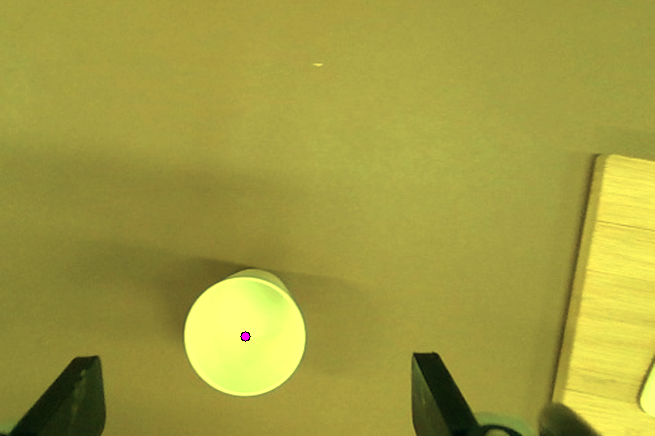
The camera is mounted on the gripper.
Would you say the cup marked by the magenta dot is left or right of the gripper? left
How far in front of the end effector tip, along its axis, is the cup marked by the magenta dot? roughly 23.2cm
